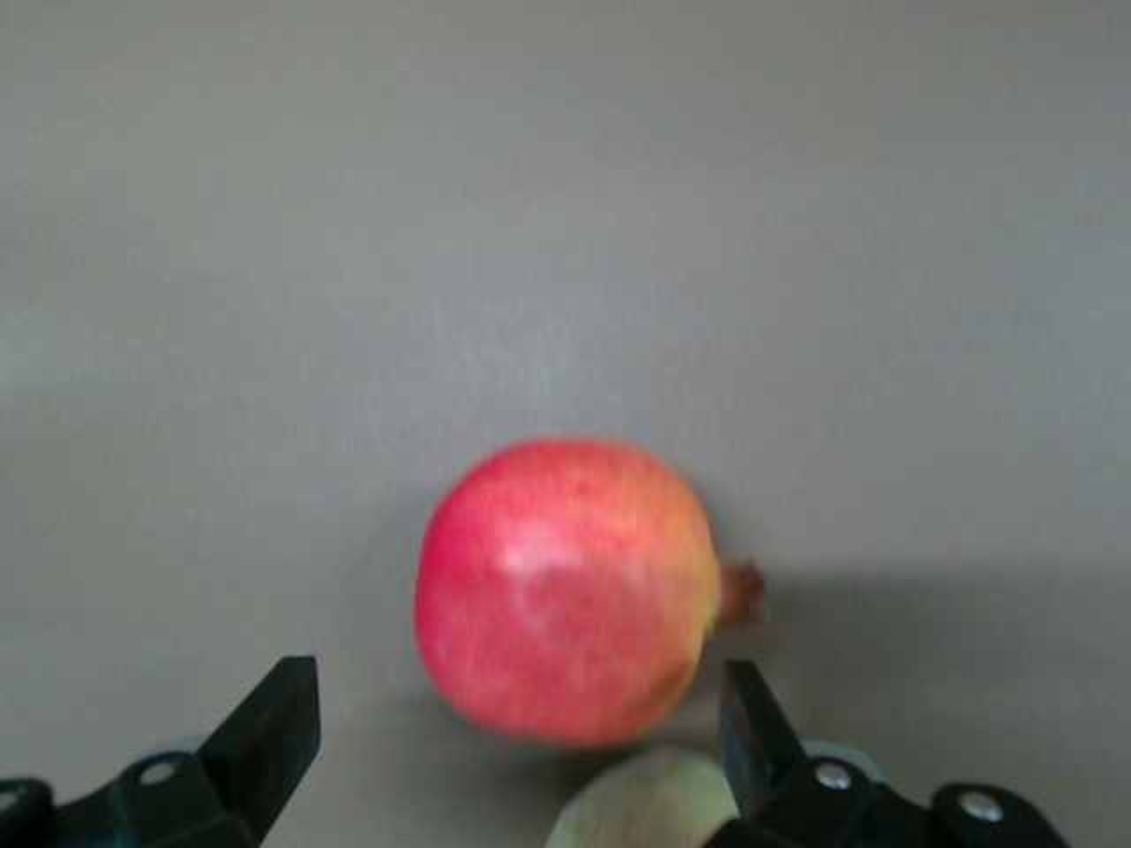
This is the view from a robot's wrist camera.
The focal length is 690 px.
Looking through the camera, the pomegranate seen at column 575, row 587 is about 15.5 cm away.
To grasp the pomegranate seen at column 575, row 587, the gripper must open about 8.0 cm.
